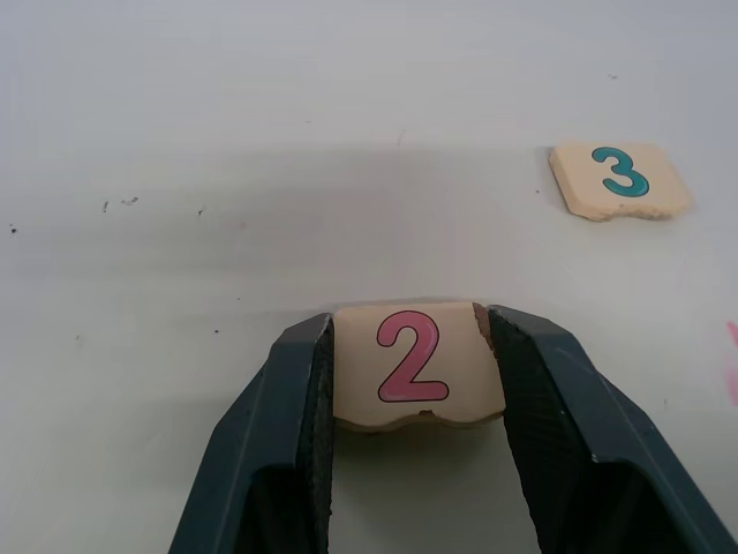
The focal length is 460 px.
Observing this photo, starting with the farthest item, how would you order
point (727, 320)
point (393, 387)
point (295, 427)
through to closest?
point (727, 320), point (393, 387), point (295, 427)

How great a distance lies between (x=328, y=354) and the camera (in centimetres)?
8.8

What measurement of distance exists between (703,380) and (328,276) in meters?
0.098

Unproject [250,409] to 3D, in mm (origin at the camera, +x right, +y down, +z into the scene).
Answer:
(-17, 19, 66)

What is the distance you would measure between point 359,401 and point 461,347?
2.4 centimetres

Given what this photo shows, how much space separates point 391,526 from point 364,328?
4.0 cm

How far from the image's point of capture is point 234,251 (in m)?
0.123

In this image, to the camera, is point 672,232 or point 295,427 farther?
point 672,232

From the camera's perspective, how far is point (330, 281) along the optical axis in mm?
120

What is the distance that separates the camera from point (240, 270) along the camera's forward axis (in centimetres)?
12.0

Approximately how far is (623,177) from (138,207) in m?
0.146

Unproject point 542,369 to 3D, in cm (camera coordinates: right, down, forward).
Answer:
(2.7, 1.5, 7.0)

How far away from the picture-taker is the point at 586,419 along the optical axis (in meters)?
0.061

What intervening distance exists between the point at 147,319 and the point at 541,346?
91 millimetres

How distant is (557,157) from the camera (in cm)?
14.4

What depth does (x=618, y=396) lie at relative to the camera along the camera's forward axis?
0.064 metres

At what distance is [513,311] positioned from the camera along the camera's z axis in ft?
0.311

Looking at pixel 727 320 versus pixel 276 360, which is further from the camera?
pixel 727 320

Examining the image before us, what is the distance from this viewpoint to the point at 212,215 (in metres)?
0.130

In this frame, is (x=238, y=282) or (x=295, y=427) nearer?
(x=295, y=427)

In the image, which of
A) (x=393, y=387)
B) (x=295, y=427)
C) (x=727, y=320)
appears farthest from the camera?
(x=727, y=320)

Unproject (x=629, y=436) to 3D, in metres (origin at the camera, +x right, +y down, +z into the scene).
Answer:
(0.035, 0.022, 0.060)

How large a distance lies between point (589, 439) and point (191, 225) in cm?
11.0
